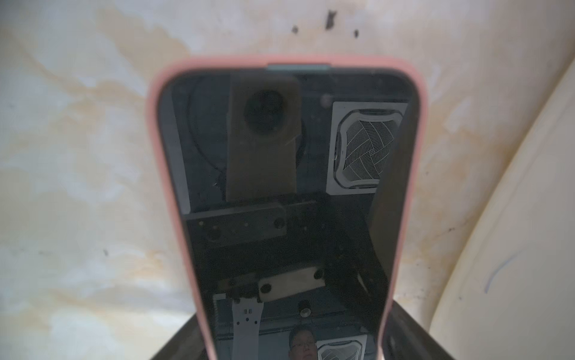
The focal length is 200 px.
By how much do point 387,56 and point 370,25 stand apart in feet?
0.034

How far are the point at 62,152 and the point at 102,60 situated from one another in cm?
3.0

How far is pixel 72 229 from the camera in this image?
7.0 cm

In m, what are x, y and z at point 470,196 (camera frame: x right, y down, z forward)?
(0.077, 0.003, 0.087)

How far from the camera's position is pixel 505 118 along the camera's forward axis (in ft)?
0.249

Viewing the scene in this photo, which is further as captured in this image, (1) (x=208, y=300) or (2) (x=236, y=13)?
(1) (x=208, y=300)

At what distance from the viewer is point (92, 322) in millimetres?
86

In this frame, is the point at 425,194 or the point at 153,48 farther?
the point at 425,194

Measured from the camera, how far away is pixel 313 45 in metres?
0.061

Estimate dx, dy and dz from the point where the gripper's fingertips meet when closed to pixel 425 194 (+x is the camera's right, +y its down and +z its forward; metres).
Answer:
(0.055, -0.048, -0.011)

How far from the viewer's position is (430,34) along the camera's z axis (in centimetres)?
6.3

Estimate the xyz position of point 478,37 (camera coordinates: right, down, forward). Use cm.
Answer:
(6.0, -4.6, 6.5)

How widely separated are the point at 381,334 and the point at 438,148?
0.240 ft

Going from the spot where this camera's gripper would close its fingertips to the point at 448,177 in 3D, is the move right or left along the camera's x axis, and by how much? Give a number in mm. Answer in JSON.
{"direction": "right", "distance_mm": 63}

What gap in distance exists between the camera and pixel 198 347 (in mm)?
72

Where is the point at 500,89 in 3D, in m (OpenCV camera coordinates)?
(0.074, -0.034, 0.072)

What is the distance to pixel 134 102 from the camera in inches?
2.34

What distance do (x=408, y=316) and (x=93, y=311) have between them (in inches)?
4.94

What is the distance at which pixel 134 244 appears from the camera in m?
0.075

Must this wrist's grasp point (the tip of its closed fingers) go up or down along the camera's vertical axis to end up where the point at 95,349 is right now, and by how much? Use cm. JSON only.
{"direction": "down", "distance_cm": 1.7}

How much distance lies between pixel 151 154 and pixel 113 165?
0.039 feet

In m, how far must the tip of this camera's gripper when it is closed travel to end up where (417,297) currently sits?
0.067

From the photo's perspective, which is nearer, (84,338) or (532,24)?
(532,24)

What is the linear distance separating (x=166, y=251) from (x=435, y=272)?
0.408ft

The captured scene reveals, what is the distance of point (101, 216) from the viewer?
0.069 m
